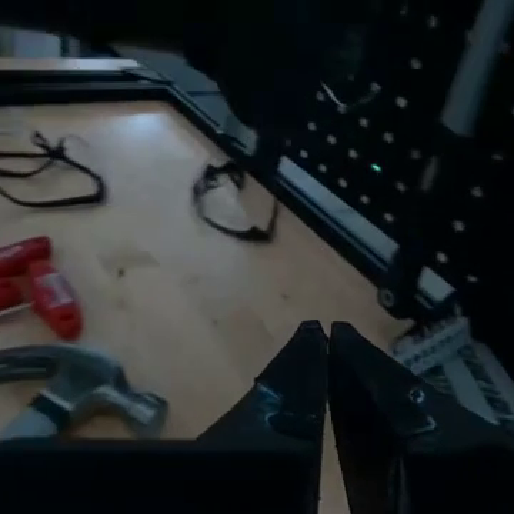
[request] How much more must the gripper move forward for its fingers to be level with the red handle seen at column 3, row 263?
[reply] About 22.2 cm
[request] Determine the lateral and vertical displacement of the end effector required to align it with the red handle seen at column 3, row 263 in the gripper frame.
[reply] Left by 21.3 cm; down by 6.6 cm
